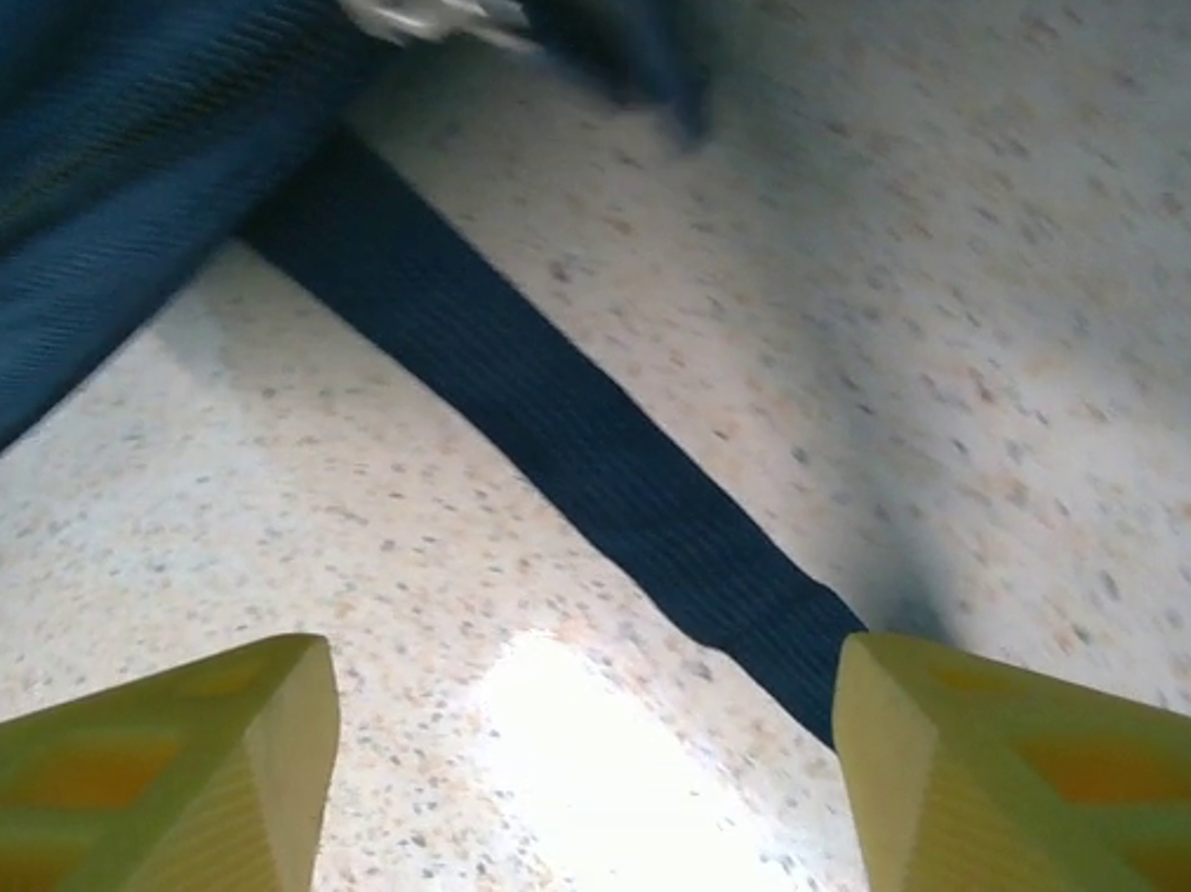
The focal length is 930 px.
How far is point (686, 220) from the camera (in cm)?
23.2
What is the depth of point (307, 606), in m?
0.275
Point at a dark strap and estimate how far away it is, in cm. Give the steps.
Pixel: (547, 424)
Endpoints: (535, 485), (621, 389)
Size in pixels = sqrt((621 - 535)^2 + (485 - 389)^2) = 129 px
Real size ≈ 3.4 cm
Distance from the camera = focal length * real size / size in pixels = 930 * 3.4 / 129 = 24.5 cm
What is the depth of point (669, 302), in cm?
23.0
